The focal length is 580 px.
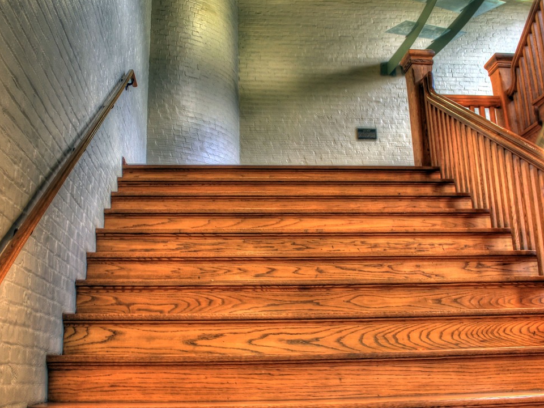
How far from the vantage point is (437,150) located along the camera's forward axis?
11.7 ft

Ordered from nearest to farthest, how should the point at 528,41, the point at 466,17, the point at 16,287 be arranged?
the point at 16,287 → the point at 528,41 → the point at 466,17

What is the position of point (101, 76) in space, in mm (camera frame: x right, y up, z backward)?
(-821, 614, -2776)

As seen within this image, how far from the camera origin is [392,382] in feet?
6.23

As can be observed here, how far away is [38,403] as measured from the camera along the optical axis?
170cm

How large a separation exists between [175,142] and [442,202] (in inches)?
107

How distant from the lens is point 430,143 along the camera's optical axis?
3.64 meters

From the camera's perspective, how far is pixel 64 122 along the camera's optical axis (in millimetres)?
2066

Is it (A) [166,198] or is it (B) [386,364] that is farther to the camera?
(A) [166,198]

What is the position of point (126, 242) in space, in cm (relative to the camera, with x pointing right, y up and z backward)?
(-65, -17, -259)

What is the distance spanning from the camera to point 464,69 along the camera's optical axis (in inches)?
269

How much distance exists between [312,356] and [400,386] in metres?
0.30

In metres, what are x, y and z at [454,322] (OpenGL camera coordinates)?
(0.65, -0.42, -2.12)

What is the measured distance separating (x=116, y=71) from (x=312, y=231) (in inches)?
57.9

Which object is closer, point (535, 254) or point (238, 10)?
point (535, 254)

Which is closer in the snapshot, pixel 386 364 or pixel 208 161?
pixel 386 364

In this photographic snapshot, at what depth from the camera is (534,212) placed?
253cm

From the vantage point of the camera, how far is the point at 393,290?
2.29 m

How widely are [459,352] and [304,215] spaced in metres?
1.12

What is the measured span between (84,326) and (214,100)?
12.4 feet

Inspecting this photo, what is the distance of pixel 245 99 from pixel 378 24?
6.07ft

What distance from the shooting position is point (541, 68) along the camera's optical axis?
3686mm

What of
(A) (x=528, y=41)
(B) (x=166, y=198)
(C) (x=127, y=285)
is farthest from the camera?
(A) (x=528, y=41)
